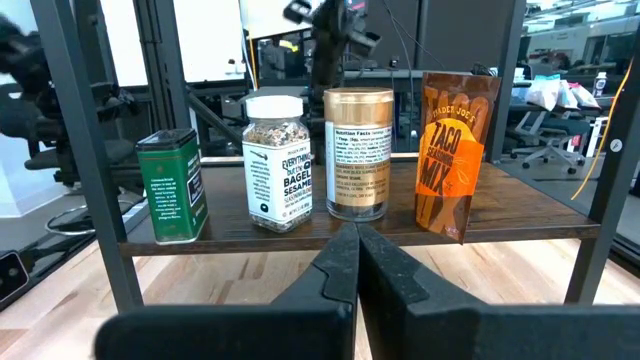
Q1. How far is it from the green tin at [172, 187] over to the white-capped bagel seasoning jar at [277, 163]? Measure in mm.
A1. Around 86 mm.

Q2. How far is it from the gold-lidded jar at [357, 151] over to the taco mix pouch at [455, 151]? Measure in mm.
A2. Around 76 mm.

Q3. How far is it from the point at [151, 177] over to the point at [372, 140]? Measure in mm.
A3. Around 179 mm.

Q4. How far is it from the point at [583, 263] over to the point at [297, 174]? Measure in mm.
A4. Around 274 mm.

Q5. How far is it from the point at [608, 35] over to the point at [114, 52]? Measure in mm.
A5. Around 4052 mm.

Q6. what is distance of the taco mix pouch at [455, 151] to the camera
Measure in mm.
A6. Around 241 mm.

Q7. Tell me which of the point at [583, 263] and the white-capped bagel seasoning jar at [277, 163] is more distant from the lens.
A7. The point at [583, 263].

